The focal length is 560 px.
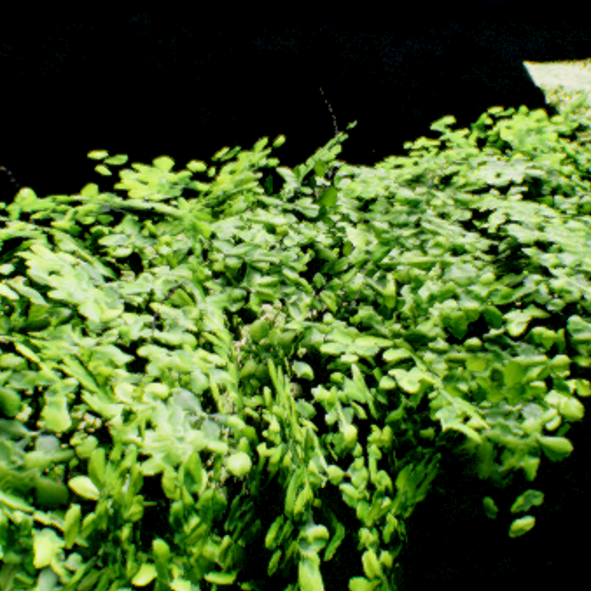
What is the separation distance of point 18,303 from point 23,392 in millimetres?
456

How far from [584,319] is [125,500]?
1926mm

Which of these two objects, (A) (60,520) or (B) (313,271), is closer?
(A) (60,520)

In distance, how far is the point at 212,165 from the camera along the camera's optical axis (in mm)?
6805

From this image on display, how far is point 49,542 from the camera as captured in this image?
145 cm

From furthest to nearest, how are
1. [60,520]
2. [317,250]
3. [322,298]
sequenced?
[317,250] > [322,298] > [60,520]

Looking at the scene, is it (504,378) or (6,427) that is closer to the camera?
(6,427)

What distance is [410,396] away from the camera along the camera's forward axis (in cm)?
209

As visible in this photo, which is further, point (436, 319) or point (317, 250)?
point (317, 250)

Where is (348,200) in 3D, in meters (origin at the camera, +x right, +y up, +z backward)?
(0.31, 0.56, -3.22)

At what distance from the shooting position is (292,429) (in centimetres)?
149

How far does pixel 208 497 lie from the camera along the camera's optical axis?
65.6 inches

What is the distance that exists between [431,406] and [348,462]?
0.41 m

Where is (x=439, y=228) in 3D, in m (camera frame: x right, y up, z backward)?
(0.82, 0.39, -3.13)

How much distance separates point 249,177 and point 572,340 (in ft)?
5.41

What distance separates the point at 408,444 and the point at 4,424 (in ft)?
4.33

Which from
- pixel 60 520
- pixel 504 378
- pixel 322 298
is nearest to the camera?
pixel 60 520

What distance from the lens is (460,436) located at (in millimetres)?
2072

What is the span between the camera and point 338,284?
227 centimetres

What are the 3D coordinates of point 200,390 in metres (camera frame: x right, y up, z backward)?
(-0.30, -0.30, -1.83)

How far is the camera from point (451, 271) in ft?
9.20

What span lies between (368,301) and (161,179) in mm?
1079

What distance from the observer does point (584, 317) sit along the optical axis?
7.84 feet
